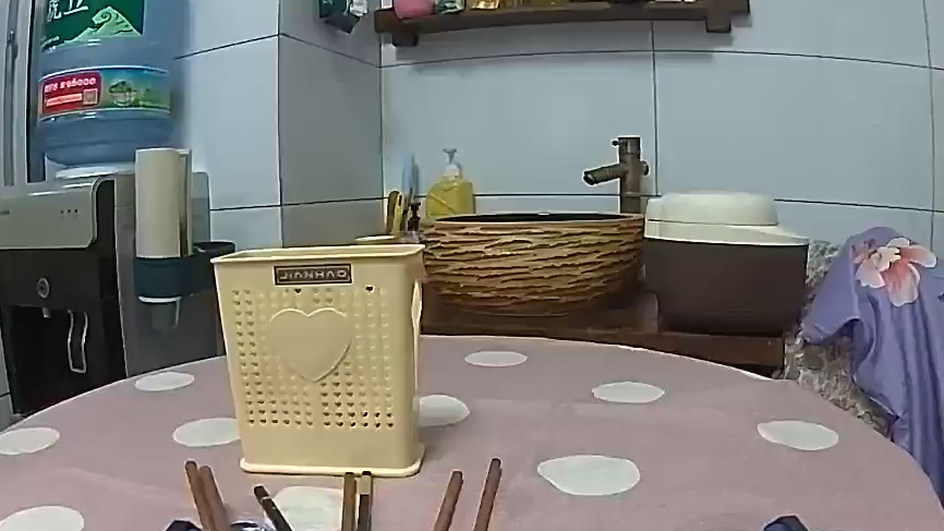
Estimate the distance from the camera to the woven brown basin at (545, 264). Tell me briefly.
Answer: Close to 0.951 m.
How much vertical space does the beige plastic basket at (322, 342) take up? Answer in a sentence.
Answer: It's 0.147 m tall.
